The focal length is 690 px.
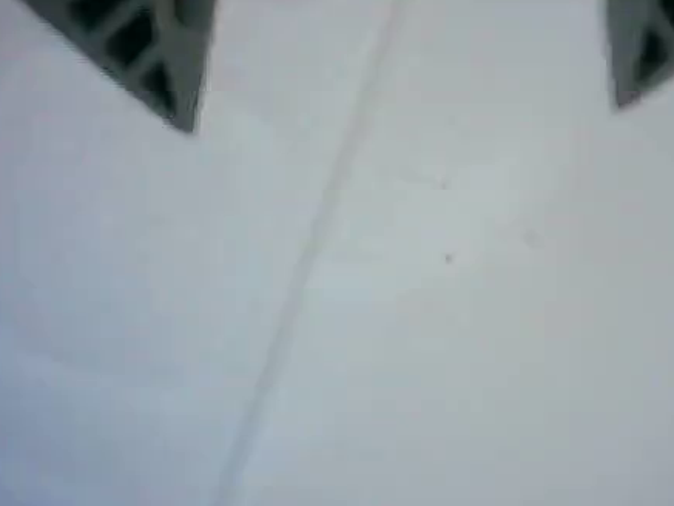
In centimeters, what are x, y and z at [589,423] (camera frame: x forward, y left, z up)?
(25.7, -9.4, -6.3)

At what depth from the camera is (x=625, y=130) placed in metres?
0.251

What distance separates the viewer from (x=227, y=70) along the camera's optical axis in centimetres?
25.8

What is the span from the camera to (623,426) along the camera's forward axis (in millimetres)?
256

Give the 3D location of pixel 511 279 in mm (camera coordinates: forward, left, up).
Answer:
(256, -65, -10)

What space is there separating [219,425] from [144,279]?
61 mm

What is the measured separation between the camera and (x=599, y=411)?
0.256m

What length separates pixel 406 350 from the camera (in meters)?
0.259

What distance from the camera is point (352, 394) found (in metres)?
0.261

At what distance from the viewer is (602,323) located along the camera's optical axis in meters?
0.255

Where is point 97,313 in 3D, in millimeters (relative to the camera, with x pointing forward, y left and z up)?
(264, 88, -22)

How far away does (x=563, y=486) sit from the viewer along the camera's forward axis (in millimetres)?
258

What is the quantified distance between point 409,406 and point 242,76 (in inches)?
5.39

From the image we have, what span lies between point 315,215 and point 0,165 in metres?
0.117

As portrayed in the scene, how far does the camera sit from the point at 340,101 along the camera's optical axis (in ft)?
0.839

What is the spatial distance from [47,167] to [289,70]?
9.6 centimetres

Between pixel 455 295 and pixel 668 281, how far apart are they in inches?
3.09

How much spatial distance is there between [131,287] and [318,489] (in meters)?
0.102
